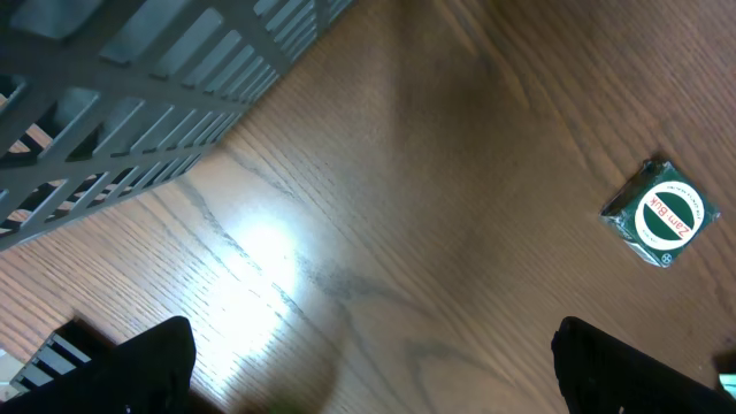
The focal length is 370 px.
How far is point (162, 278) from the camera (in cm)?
31.2
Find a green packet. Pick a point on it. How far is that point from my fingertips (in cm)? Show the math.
Where the fingertips would meet: pixel (367, 340), depth ≈ 9.5 cm
Green packet: pixel (658, 213), depth ≈ 30.1 cm
Ahead = object depth - fingertip depth = 30.1 - 9.5 = 20.6 cm
Right of the fingertips ≈ 23.5 cm
Down from the fingertips ≈ -2.9 cm
Distance = sqrt(ahead^2 + right^2 + down^2) = sqrt(20.6^2 + 23.5^2 + (-2.9)^2) = 31.4 cm
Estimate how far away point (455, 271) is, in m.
0.323
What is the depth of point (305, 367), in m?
0.330
